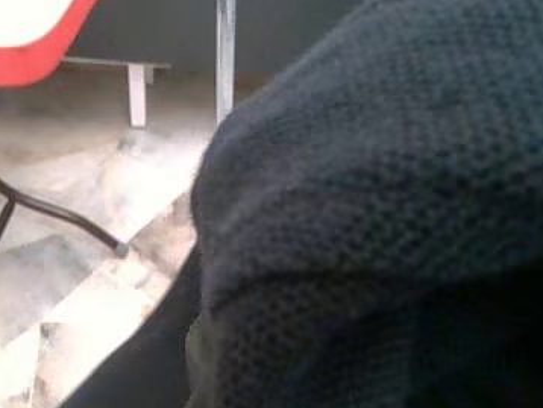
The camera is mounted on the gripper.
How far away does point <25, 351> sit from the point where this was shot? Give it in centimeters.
About 97.4 centimeters from the camera.

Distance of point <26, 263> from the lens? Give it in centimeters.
114.2 centimeters from the camera.

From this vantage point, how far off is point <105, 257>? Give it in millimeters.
Somewhere near 1186 millimeters.

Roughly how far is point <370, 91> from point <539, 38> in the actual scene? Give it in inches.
Straight line: 0.6 inches.

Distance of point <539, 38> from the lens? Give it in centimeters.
About 5.5 centimeters.

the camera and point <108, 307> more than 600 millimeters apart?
yep

